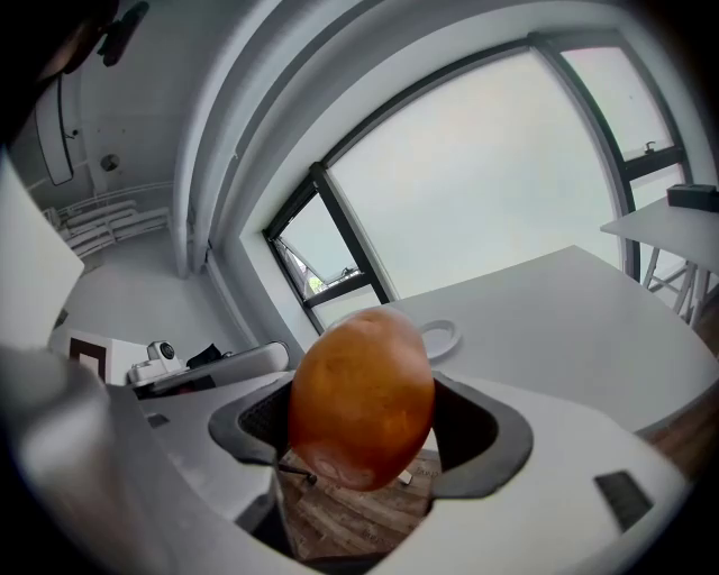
(1) Quick one: depth of the spot at pixel x=211, y=289? Tell me briefly.
Solution: I'd say 180 centimeters.
(2) Find the round orange-brown food. Give the pixel, then the depth in cm.
Solution: x=363, y=399, 7 centimeters
(3) The spot at pixel x=344, y=281 is how far from the camera? Tell me briefly.
Solution: Estimated at 130 centimeters.
